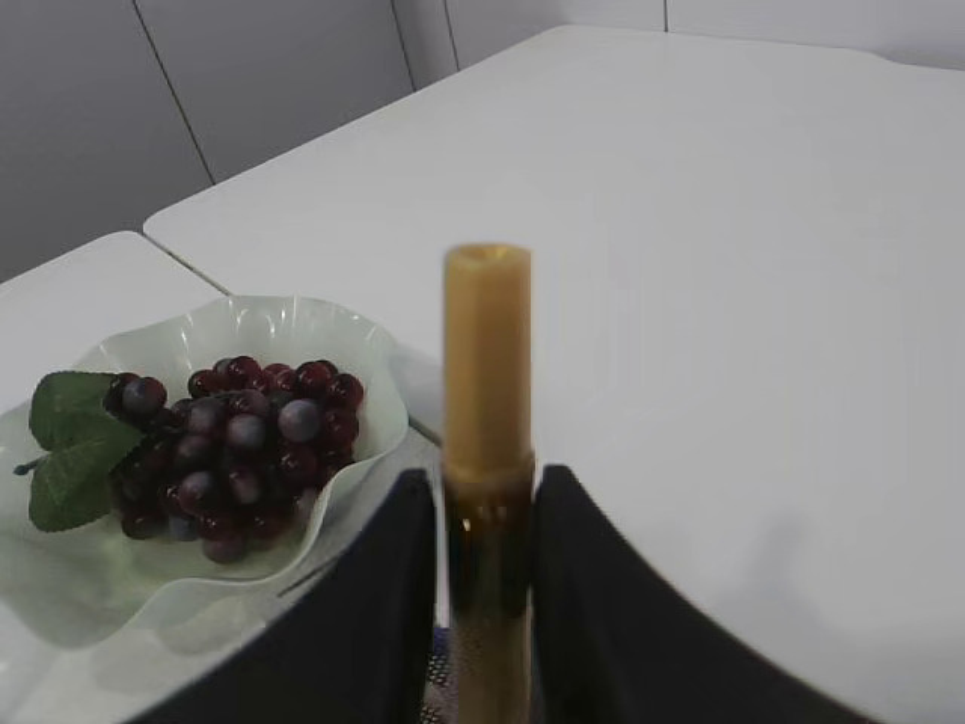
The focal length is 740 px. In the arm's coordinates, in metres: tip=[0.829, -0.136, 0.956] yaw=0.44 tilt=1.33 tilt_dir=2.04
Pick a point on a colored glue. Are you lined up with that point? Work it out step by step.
Colored glue: at (486, 451)
Where the gripper would land if lowered vertically: (478, 489)
Gap right in the image ~ 0.004 m
Gap up in the image ~ -0.011 m, after correcting for the viewing angle (in raw pixels, the point is above the landing spot)
Image right, in the arm's axes = (cos(yaw), sin(yaw)) = (cos(0.44), sin(0.44)) = (0.905, 0.426)
Image up, in the arm's axes = (-sin(yaw), cos(yaw)) = (-0.426, 0.905)
Move = gap right * image right + gap up * image up = 0.004 * (0.905, 0.426) + (-0.011) * (-0.426, 0.905) = (0.008, -0.008) m
Goal = tip + move = (0.829, -0.136) + (0.008, -0.008) = (0.837, -0.144) m
Distance to move = sqrt(0.008**2 + (-0.008)**2) = 0.011 m
Lined up (within 0.02 m)? 0.011 < 0.02, so yes
